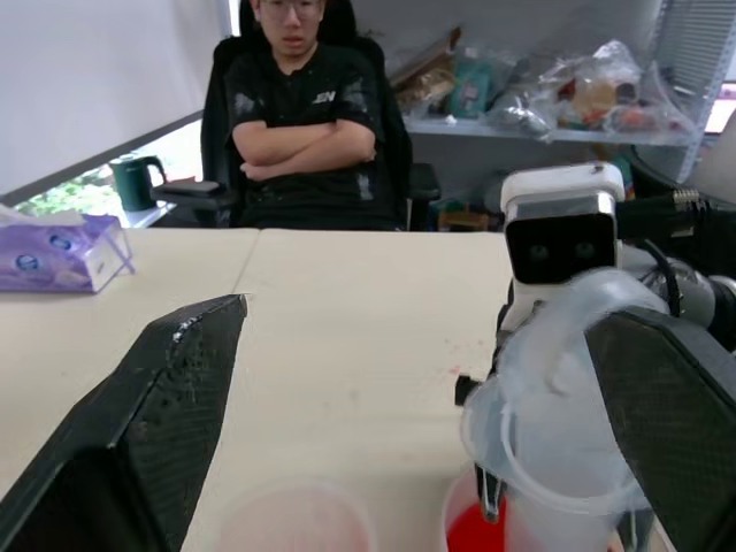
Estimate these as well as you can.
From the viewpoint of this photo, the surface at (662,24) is 135 centimetres away.
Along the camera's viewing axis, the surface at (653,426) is 8 centimetres out.
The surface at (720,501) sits 6 centimetres from the camera.
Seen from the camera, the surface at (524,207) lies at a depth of 19 centimetres.
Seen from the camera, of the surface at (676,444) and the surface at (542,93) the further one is the surface at (542,93).
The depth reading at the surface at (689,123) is 132 centimetres.
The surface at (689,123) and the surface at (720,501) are 163 centimetres apart.
